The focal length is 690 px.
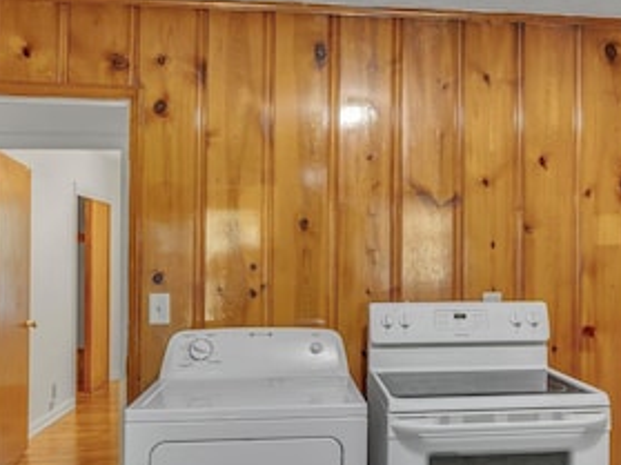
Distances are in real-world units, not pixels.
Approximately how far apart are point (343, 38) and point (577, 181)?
1158 millimetres

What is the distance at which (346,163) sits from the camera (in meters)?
2.86

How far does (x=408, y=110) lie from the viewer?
9.43 ft

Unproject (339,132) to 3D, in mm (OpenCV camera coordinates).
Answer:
(130, -411, 2865)

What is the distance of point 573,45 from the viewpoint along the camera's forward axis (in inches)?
114

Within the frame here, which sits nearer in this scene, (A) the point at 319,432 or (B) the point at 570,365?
(A) the point at 319,432

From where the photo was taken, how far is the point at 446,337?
2632 mm

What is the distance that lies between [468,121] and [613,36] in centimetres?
75

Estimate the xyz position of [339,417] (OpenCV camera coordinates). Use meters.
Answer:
(0.09, 0.54, 1.98)

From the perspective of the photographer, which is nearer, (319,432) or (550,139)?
(319,432)

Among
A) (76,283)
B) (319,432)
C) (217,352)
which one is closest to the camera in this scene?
(319,432)

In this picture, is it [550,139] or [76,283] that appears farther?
[76,283]

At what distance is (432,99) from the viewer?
288cm

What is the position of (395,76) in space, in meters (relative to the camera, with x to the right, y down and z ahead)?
(0.36, -0.65, 2.88)

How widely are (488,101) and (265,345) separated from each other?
138 centimetres

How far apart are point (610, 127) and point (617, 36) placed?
40 cm

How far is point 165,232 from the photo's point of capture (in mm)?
2818

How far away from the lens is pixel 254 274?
2820mm

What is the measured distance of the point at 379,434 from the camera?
2.28 meters

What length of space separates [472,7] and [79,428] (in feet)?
13.5

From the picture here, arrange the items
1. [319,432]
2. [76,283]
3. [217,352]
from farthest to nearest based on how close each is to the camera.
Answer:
[76,283] > [217,352] > [319,432]

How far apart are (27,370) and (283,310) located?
8.04 ft

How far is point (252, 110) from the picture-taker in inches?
112
